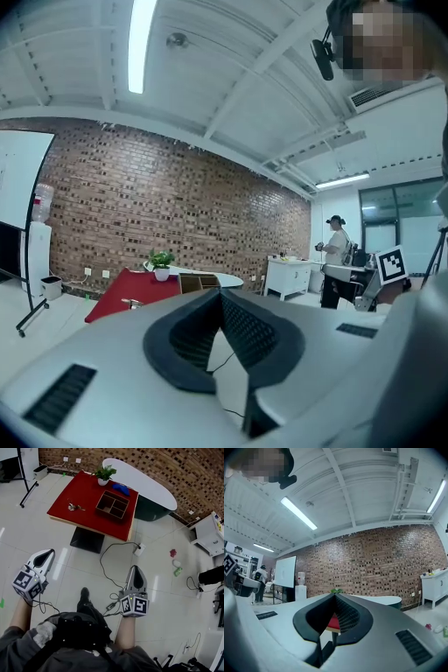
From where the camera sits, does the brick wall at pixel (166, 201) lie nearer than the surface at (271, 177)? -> Yes.
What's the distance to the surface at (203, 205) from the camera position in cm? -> Approximately 238 cm.
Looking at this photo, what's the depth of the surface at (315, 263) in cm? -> Approximately 332 cm.
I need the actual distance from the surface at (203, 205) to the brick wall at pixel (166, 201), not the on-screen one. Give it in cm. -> Approximately 67 cm.
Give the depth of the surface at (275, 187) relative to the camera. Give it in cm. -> Approximately 354 cm.
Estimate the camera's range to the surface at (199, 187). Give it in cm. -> Approximately 237 cm.
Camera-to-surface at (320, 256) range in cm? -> Approximately 407 cm.
